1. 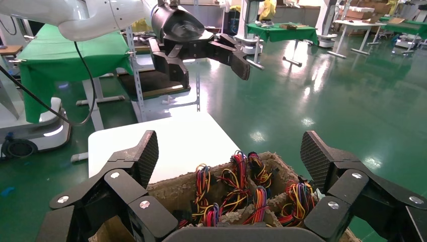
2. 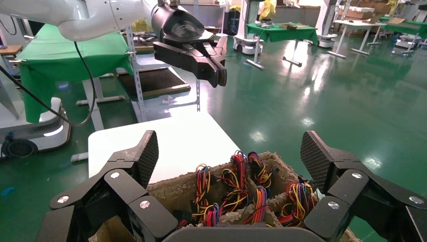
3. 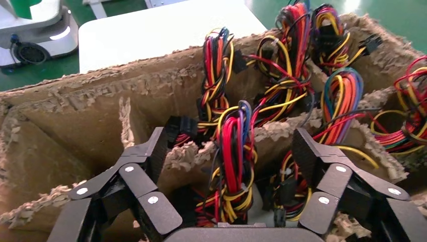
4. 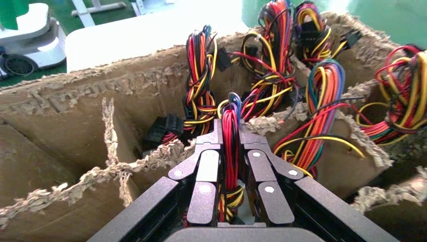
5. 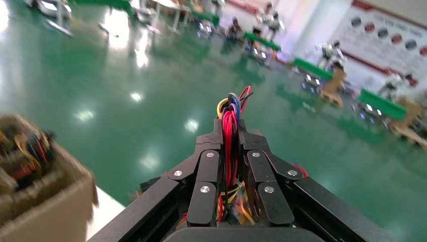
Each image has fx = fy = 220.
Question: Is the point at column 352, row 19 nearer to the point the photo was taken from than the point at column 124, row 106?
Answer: nope

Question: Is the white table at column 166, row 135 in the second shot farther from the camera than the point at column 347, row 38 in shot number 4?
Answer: yep

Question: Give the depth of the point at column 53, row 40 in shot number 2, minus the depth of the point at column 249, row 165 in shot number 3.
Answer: 4.7 feet

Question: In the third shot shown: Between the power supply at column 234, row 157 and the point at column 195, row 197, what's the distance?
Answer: approx. 0.3 feet

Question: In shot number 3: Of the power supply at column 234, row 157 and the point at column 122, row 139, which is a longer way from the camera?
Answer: the point at column 122, row 139

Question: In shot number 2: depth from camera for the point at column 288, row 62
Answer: approx. 13.4 feet

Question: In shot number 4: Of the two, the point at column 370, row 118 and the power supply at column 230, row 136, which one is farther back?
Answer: the point at column 370, row 118

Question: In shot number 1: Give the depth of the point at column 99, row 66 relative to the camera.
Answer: approx. 4.7 feet

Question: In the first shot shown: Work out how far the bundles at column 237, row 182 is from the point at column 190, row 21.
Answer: approx. 1.0 feet

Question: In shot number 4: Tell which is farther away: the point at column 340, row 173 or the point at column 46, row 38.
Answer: the point at column 46, row 38

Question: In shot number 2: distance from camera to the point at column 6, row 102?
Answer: approx. 5.8 feet

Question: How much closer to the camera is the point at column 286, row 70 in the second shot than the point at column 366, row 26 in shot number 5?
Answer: 2.4 feet

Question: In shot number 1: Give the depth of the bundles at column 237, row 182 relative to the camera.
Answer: approx. 1.4 feet

